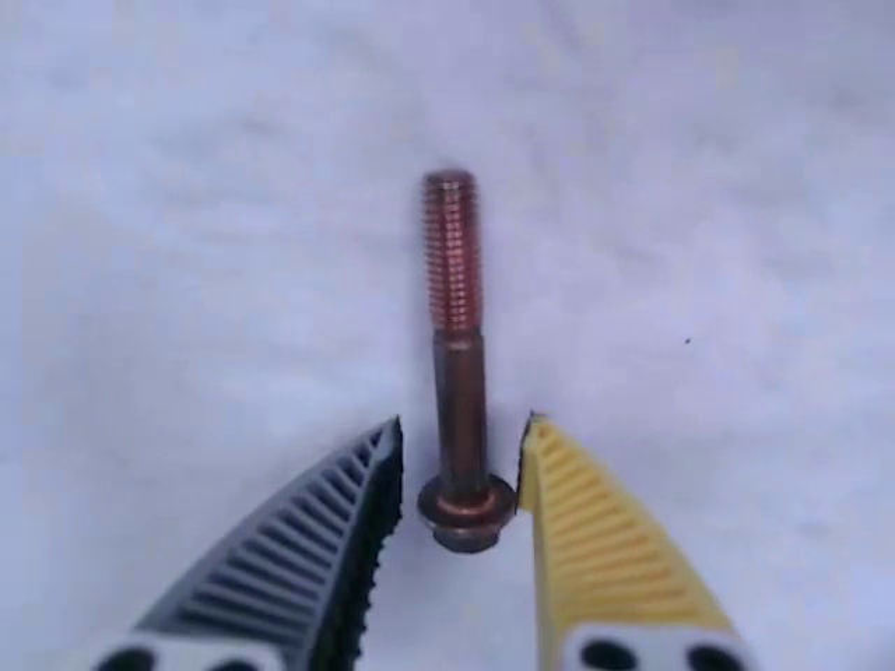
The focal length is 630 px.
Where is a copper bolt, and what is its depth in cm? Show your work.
Location: (467, 503)
Edges: (466, 172), (466, 552)
Apparent span = 552 - 172 = 380 px
True span: about 7.3 cm
Distance from the camera = focal length * true span / apparent span = 630 * 7.3 / 380 = 12.1 cm
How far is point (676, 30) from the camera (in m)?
0.110
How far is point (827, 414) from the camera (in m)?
0.141
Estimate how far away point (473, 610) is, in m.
0.163
